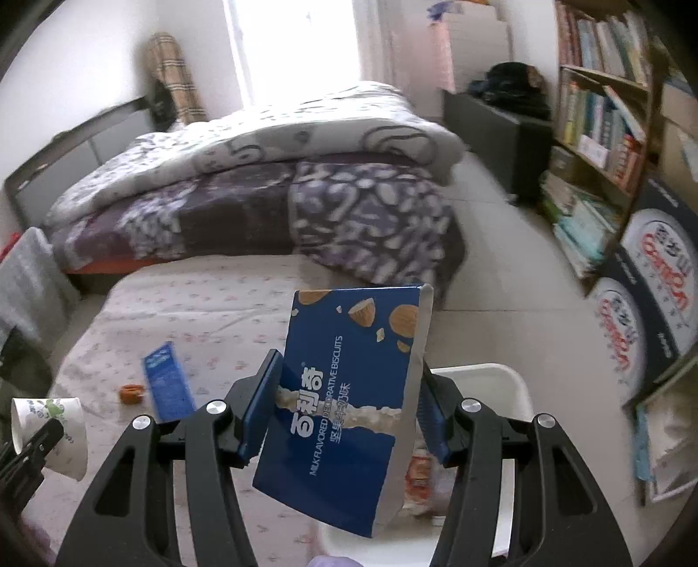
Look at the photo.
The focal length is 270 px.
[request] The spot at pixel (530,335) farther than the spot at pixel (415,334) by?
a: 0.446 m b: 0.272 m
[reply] a
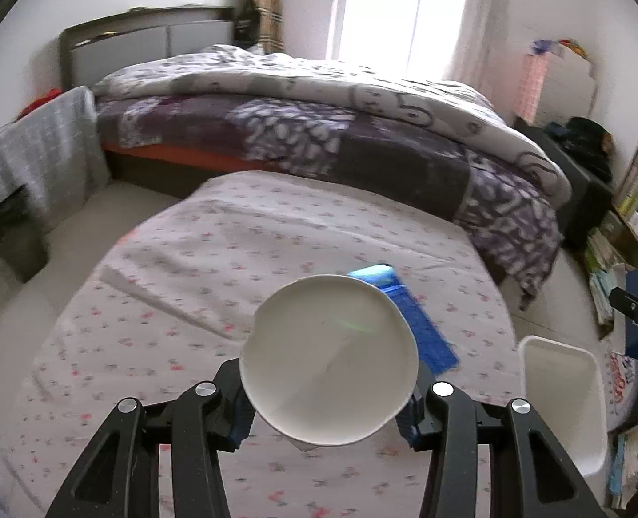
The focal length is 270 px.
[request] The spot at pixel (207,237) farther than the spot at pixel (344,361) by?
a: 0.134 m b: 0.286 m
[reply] b
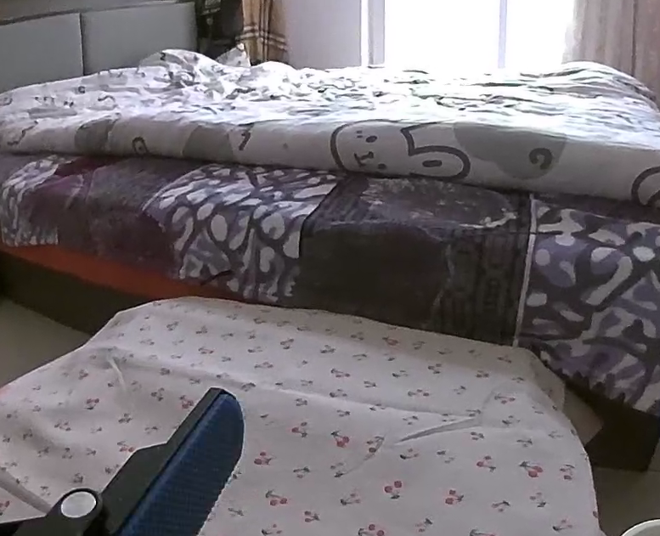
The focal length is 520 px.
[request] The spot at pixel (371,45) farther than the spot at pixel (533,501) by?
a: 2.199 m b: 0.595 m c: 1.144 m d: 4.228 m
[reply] a
